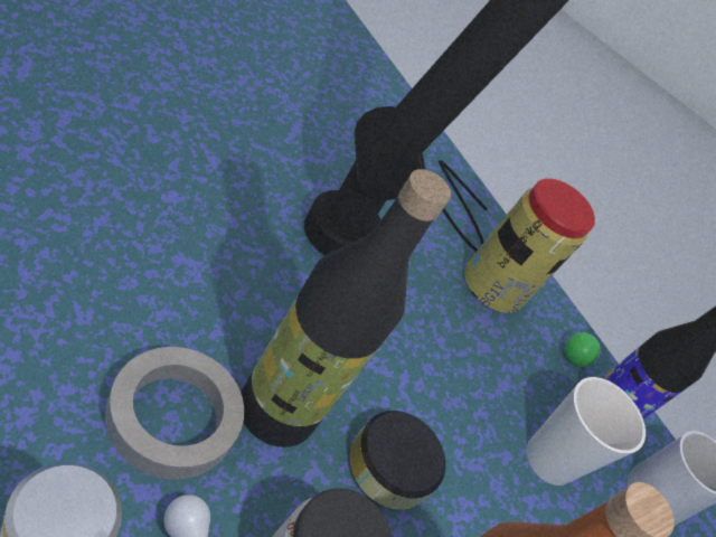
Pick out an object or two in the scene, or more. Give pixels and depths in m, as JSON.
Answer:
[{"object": "cup", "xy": [573, 442], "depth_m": 0.728}, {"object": "ball", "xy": [582, 349], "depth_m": 0.883}, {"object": "bottle", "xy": [339, 320], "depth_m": 0.551}, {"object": "jar", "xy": [529, 245], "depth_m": 0.831}]

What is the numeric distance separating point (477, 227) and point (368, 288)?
1.569ft

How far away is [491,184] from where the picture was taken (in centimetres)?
239.4

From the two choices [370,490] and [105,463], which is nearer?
[105,463]

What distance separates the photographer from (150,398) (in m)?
0.66

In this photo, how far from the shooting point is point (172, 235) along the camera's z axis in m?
0.78

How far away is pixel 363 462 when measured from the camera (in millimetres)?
676

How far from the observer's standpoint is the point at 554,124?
9.156ft

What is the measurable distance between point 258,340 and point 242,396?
75mm

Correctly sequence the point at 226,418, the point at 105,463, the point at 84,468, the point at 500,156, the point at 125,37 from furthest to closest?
the point at 500,156 → the point at 125,37 → the point at 226,418 → the point at 105,463 → the point at 84,468

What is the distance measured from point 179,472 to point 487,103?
2.28m

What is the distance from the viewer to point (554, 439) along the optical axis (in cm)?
75.0

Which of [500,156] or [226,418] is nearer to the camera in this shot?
[226,418]

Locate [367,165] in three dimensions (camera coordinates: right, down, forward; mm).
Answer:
(9, -101, 753)

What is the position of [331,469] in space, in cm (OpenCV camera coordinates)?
(-2.4, 18.0, 69.1)

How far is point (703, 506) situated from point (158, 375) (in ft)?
1.80

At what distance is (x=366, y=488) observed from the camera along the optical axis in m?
0.68

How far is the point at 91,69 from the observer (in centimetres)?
88.5
